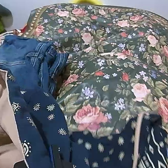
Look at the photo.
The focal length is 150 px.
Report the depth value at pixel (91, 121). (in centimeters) 28.0 cm.
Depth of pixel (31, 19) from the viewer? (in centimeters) 61.7 cm.
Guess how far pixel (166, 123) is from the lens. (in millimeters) 272 mm.
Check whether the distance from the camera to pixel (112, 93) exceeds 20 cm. Yes.
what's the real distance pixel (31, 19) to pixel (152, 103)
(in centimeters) 58.8 cm.
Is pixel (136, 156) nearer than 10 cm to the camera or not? No.
